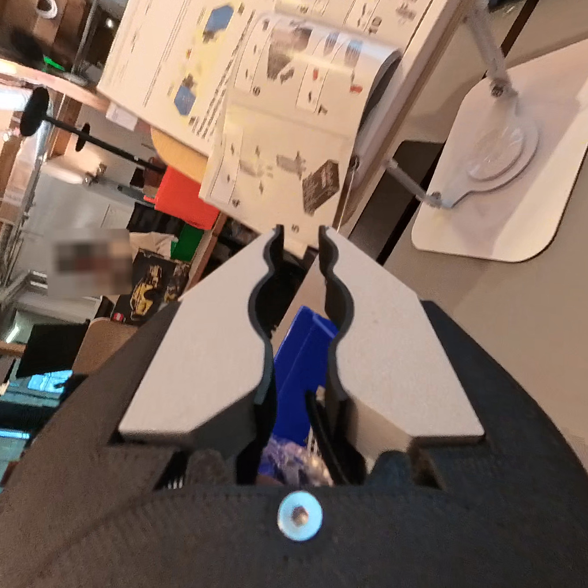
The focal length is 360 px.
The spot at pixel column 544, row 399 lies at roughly 26.9 cm from the camera.
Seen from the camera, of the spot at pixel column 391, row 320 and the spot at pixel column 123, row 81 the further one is the spot at pixel column 123, row 81.
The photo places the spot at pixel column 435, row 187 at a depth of 42.8 cm.
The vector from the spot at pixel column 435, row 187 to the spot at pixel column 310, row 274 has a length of 27.3 cm.
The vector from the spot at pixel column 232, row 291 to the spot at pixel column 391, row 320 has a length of 4.3 cm.
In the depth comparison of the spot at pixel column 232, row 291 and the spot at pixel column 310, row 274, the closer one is the spot at pixel column 232, row 291.
